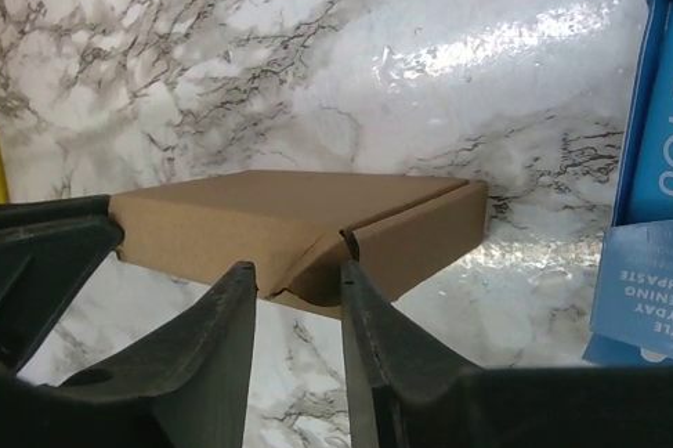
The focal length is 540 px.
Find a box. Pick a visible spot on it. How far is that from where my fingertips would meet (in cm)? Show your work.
Where the fingertips would meet: at (296, 273), depth ~ 14.9 cm
Box: at (295, 223), depth ~ 15.8 cm
Ahead = object depth - fingertip depth = 15.8 - 14.9 = 0.9 cm
Right of the fingertips ~ -0.1 cm
Down from the fingertips ~ -1.3 cm
Distance = sqrt(ahead**2 + right**2 + down**2) = sqrt(0.9**2 + (-0.1)**2 + (-1.3)**2) = 1.6 cm
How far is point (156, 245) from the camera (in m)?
0.21
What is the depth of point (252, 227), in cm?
17.1
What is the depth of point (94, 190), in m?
0.41
